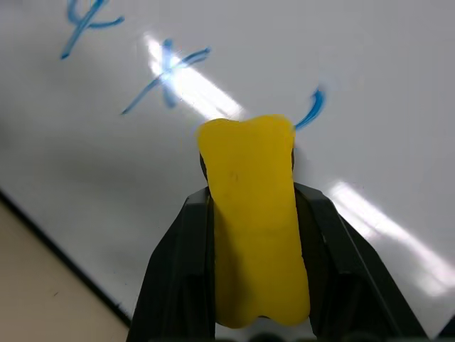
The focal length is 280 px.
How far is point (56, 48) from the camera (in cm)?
14.0
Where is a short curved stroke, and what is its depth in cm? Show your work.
Location: (313, 110)
Endpoints: (302, 128), (323, 92)
Apparent size = √((323 − 302)² + (128 − 92)²) = 42 px
True size ≈ 1.9 cm
Depth = focal length × true size ÷ apparent size = 280 × 1.9 ÷ 42 = 12.7 cm
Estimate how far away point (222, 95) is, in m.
0.128
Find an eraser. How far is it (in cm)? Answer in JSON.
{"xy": [255, 214], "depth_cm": 8.3}
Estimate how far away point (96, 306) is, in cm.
12.3
